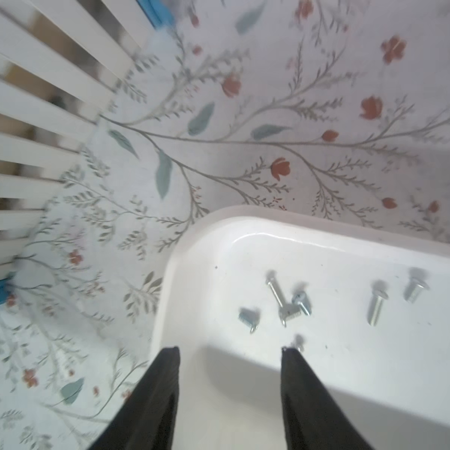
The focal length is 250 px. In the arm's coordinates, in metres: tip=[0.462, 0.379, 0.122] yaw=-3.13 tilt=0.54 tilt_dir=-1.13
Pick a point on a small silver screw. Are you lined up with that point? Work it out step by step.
Small silver screw: pixel (380, 296)
Going straight down, the gripper lands at: (262, 292)
Error right in the image ≈ 0.082 m
Error up in the image ≈ 0.003 m
Image right, in the arm's axes = (cos(yaw), sin(yaw)) = (cos(-3.13), sin(-3.13)) = (-1.000, -0.012)
Image up, in the arm's axes = (-sin(yaw), cos(yaw)) = (0.012, -1.000)
Move = error right × image right + error up × image up = 0.082 × (-1.000, -0.012) + 0.003 × (0.012, -1.000) = (-0.082, -0.004) m
Target = tip + move = (0.462, 0.379) + (-0.082, -0.004) = (0.380, 0.375) m
Length of the move = √((-0.082)² + (-0.004)²) = 0.082 m
Lined up (within 0.02 m)? 0.082 ≥ 0.02, so no
